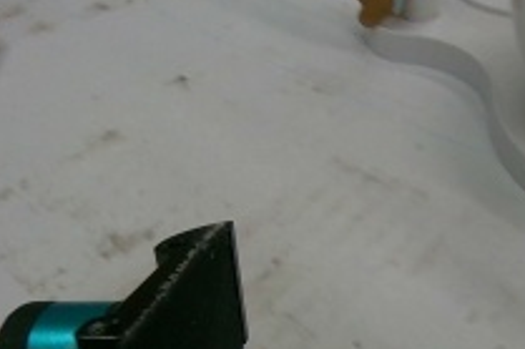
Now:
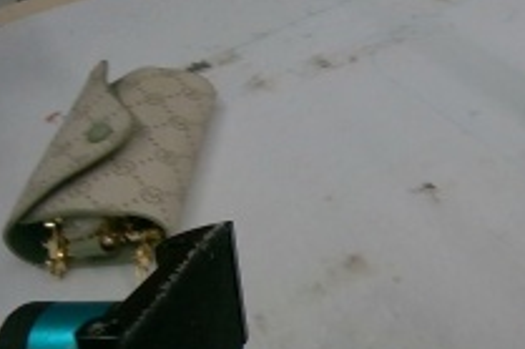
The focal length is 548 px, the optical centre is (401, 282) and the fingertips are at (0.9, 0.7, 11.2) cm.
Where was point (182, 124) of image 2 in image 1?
out of view
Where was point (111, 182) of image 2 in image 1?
out of view
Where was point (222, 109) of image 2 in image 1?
[2, 47]
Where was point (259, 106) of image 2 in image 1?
[38, 42]
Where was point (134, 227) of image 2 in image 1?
out of view
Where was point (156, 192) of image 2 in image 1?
out of view
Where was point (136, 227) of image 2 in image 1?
out of view
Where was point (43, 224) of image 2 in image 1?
out of view
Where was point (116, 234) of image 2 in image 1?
out of view
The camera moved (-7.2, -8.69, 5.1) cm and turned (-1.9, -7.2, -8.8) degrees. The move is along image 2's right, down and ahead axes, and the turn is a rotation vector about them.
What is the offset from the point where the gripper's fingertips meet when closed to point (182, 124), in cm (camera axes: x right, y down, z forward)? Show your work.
Same point in image 1: out of view, so can't triangulate
Depth by eye ~ 24.7 cm
Right of the camera = (x - centre x) * depth / focal length = (182 - 401) * 24.7 / 548 = -9.9 cm
Down from the camera = (y - centre y) * depth / focal length = (124 - 282) * 24.7 / 548 = -7.1 cm
Offset = (right, down, depth) - fingertips = (-9.9, -7.1, 24.7) - (0.9, 0.7, 11.2) = (-10.8, -7.8, 13.5) cm
Between the fingers? no
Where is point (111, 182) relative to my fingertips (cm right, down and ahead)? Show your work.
Same point in image 1: out of view, so can't triangulate
Depth by eye ~ 21.2 cm
Right of the camera = (x - centre x) * depth / focal length = (111 - 401) * 21.2 / 548 = -11.2 cm
Down from the camera = (y - centre y) * depth / focal length = (182 - 282) * 21.2 / 548 = -3.9 cm
Offset = (right, down, depth) - fingertips = (-11.2, -3.9, 21.2) - (0.9, 0.7, 11.2) = (-12.1, -4.6, 10.0) cm
Between the fingers? no
